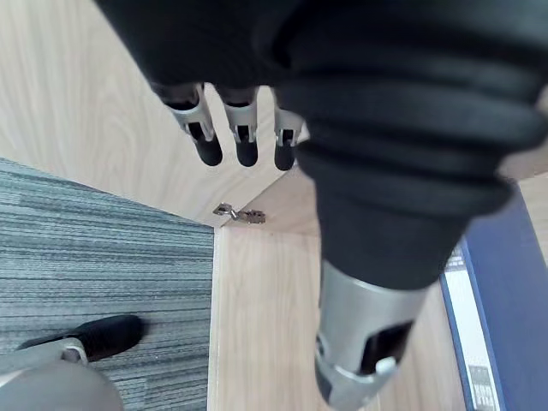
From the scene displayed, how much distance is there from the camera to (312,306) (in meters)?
0.637

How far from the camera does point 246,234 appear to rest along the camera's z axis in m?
0.603

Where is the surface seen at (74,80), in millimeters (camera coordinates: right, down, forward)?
(-193, -122, 241)

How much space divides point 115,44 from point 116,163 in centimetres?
22.5

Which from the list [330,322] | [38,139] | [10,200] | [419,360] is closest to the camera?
[330,322]

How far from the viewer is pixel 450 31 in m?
0.038

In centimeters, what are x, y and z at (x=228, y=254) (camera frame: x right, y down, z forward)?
(-11.8, 9.7, 57.4)

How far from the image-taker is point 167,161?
1.146ft

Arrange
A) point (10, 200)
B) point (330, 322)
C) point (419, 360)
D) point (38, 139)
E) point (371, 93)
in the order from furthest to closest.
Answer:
point (10, 200) → point (38, 139) → point (419, 360) → point (330, 322) → point (371, 93)

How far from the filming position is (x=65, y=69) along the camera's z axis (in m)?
0.229

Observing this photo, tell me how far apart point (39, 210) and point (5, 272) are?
12.0 centimetres

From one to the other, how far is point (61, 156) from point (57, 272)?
0.227m

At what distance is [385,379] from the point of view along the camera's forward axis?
83 mm

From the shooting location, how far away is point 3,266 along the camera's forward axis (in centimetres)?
43.7

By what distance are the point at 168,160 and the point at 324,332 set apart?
1.095ft

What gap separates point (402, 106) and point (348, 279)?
0.129 ft

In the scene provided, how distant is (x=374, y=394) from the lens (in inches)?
3.44

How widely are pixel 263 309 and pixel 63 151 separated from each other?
0.460 meters

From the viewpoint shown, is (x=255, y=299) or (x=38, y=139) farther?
(x=255, y=299)

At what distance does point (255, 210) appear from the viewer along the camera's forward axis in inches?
18.28

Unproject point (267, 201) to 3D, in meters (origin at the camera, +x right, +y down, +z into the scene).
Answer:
(-0.022, -0.016, 0.427)
